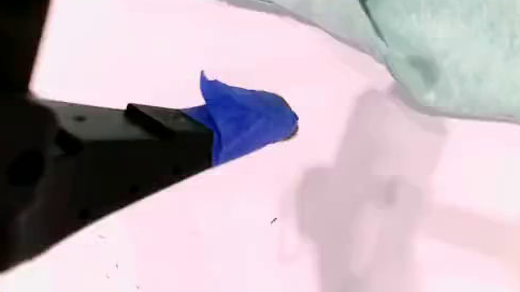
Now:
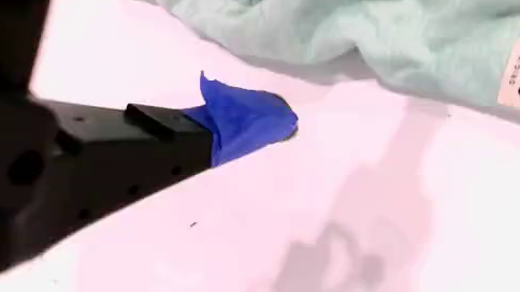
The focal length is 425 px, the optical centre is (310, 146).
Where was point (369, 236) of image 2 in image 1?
[487, 209]
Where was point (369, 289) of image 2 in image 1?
[496, 264]
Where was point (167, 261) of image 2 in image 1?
[251, 259]
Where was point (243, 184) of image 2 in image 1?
[320, 169]
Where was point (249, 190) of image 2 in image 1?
[330, 175]
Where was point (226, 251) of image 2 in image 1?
[316, 242]
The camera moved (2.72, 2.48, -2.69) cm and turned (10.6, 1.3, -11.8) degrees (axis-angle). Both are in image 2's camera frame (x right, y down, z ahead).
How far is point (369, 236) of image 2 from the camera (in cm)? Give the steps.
Same point in image 1: (487, 209)
Lens distortion: small
Corrected for the turn = (487, 209) rotated by (-10.6, -1.3, 11.8) degrees = (459, 327)
Shift in y = 327 - 236 = 91 px
Pixels from centre = 327 - 146 = 181 px
Depth = (focal length * move down - pixels from centre * move ahead) / shift = (425 * 2.48 - 181 * (-2.69)) / 91 = (1054 - (-486.89)) / 91 = 1540.89 / 91 = 16.9 cm
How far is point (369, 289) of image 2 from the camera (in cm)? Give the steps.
Same point in image 1: (496, 264)
Lens distortion: small
Corrected for the turn = (496, 264) rotated by (-10.6, -1.3, 11.8) degrees = (461, 391)
Shift in y = 391 - 289 = 102 px
Pixels from centre = 391 - 146 = 245 px
Depth = (focal length * move down - pixels from centre * move ahead) / shift = (425 * 2.48 - 245 * (-2.69)) / 102 = (1054 - (-659.05)) / 102 = 1713.05 / 102 = 16.8 cm
